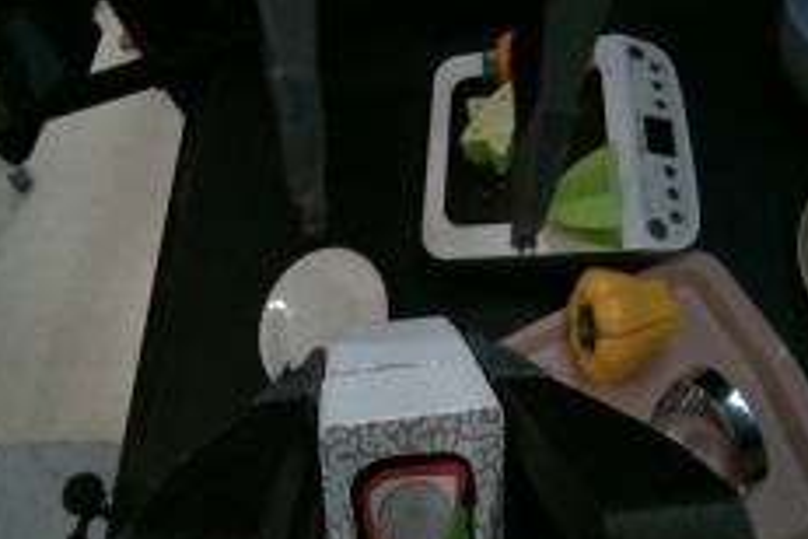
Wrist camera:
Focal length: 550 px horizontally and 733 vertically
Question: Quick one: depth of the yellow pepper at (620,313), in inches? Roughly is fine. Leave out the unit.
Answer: 13

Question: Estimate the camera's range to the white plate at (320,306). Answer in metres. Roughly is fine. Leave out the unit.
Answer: 0.43

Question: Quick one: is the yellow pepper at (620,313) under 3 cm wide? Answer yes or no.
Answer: no

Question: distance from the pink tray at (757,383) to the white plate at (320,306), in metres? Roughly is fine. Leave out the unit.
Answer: 0.29

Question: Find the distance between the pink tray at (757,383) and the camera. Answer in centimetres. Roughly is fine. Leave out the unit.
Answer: 33

